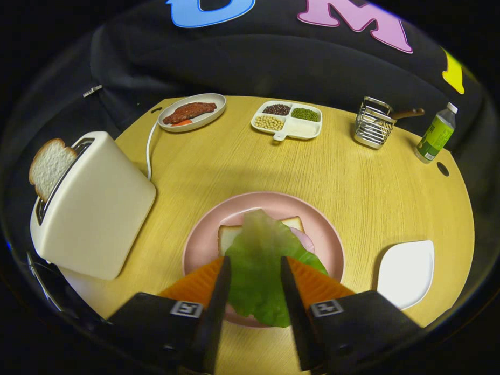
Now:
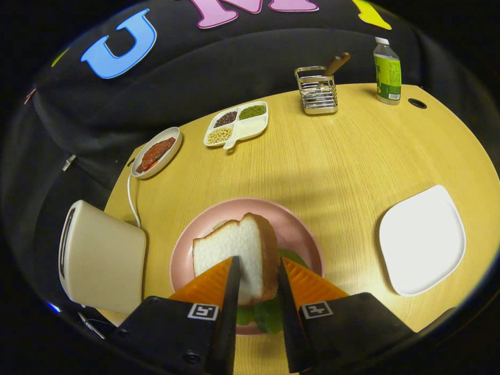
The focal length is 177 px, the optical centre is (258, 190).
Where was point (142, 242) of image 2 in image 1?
[150, 198]
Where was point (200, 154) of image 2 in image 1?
[241, 132]
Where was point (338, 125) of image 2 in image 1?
[376, 161]
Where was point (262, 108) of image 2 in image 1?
[316, 115]
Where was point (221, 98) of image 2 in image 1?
[278, 88]
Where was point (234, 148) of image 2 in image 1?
[281, 141]
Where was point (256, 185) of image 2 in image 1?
[294, 185]
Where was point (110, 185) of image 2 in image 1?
[123, 124]
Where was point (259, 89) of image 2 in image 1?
[319, 96]
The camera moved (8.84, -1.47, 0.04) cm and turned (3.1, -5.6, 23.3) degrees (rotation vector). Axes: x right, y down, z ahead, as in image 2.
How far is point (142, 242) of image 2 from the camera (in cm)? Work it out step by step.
In image 1: (150, 198)
Lens distortion: too large to triangulate
Depth by eye ≈ 26.8 cm
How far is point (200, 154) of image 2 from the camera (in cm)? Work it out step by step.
In image 1: (241, 132)
Lens distortion: too large to triangulate
Depth by eye ≈ 40.7 cm
